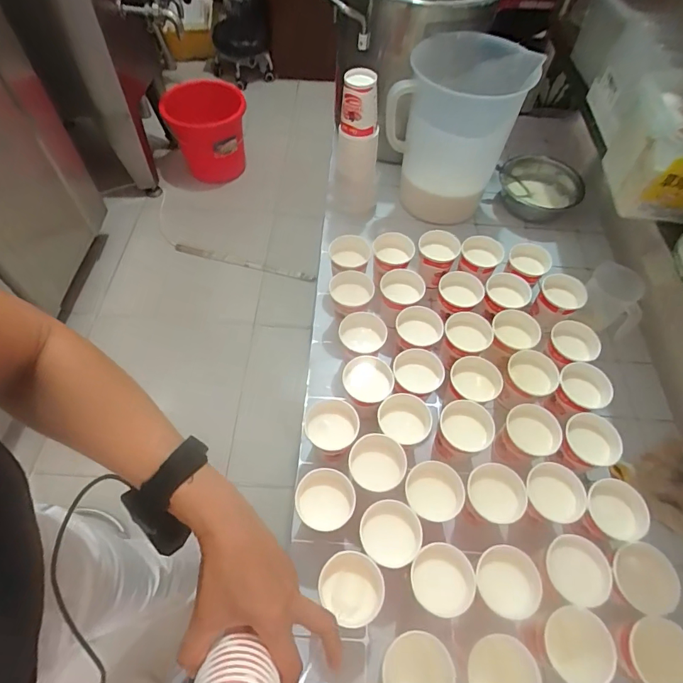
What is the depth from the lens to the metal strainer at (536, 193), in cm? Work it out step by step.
Edges: (498, 193), (585, 193)
Actual span parallel to the image plane ≈ 17.5 cm
Apparent span = 585 - 498 = 87 px
Focal length ≈ 430 px
Distance from the camera = focal length * actual span / apparent span = 430 * 17.5 / 87 = 86.5 cm
